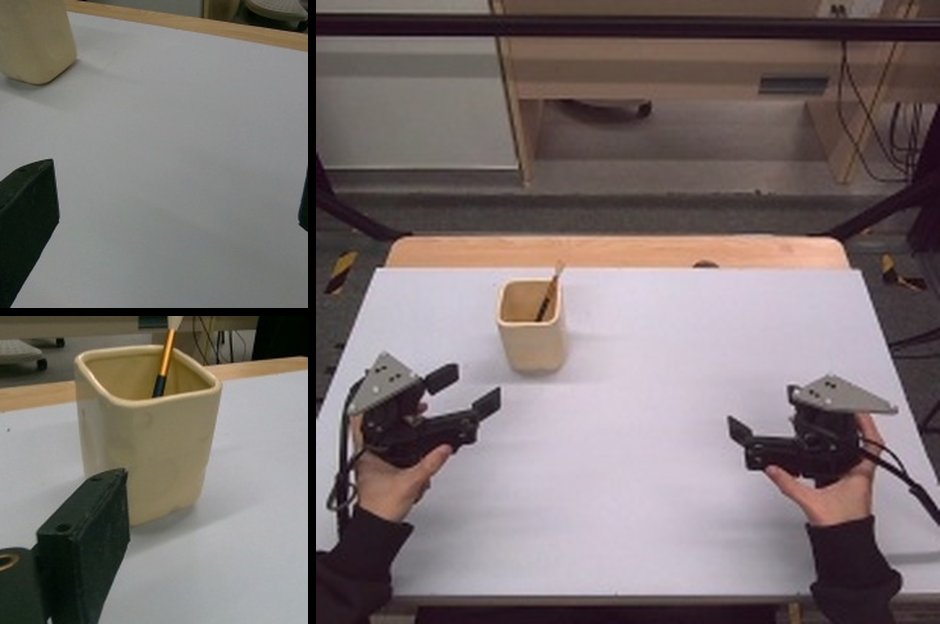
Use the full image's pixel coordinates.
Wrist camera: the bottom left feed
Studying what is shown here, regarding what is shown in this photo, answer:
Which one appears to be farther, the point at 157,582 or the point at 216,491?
the point at 216,491

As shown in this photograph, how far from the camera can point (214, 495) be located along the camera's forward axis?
0.289m

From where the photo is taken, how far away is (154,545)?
9.66 inches

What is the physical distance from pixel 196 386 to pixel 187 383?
0.012 m

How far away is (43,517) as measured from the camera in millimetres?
263

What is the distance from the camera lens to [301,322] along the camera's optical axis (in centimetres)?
132.8

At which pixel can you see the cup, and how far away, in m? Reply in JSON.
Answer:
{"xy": [147, 425], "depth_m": 0.194}

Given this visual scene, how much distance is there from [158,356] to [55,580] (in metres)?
0.216

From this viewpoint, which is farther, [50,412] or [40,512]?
[50,412]

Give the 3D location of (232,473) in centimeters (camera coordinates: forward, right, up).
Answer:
(31.6, 7.8, -0.3)

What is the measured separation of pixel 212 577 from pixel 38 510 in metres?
0.142

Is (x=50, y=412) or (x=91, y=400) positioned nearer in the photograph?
(x=91, y=400)

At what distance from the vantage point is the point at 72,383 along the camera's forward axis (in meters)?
0.476

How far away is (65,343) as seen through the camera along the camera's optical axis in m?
2.055

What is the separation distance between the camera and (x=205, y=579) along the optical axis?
22.4 centimetres

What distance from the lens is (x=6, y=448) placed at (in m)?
0.325

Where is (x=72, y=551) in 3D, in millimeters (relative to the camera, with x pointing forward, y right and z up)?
(70, -16, -17)

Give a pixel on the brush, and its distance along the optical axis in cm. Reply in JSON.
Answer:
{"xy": [166, 347], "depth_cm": 24.7}

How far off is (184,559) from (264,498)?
0.103m
